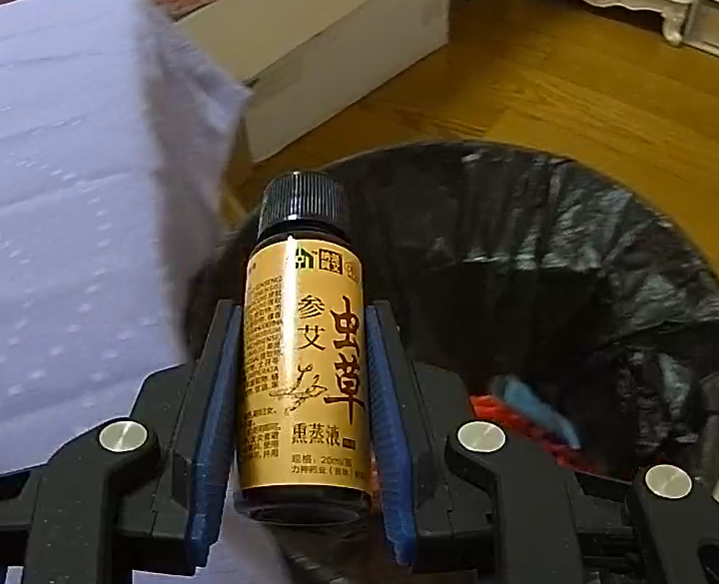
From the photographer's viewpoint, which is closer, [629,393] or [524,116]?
[629,393]

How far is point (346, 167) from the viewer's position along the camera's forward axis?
0.359 m

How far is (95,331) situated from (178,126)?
17.7 centimetres

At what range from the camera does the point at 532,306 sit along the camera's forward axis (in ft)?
1.186

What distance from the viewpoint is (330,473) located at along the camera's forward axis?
0.098 m

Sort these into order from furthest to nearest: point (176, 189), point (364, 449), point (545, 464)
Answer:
point (176, 189), point (364, 449), point (545, 464)

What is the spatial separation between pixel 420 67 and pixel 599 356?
1209mm

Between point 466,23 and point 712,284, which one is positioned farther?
point 466,23

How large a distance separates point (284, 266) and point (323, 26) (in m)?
1.063

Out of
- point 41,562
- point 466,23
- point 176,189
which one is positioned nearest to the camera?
point 41,562

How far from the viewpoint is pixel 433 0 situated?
4.357 feet

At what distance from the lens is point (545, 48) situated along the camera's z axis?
1.452 meters

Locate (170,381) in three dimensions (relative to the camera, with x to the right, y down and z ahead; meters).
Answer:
(-0.030, 0.015, 0.096)

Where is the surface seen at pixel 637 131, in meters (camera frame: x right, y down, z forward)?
(0.630, -0.332, 1.248)

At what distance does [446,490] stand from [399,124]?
1.255m

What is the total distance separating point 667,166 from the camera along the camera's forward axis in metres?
1.176

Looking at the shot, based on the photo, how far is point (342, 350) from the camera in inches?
4.31

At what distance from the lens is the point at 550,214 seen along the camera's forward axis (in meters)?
0.356

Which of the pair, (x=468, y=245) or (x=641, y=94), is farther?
(x=641, y=94)

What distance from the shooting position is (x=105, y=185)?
24.0 cm

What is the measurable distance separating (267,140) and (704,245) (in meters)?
0.879

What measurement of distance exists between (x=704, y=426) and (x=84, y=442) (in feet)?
0.844

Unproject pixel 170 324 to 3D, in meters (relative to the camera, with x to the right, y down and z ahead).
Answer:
(-0.064, 0.013, 0.205)
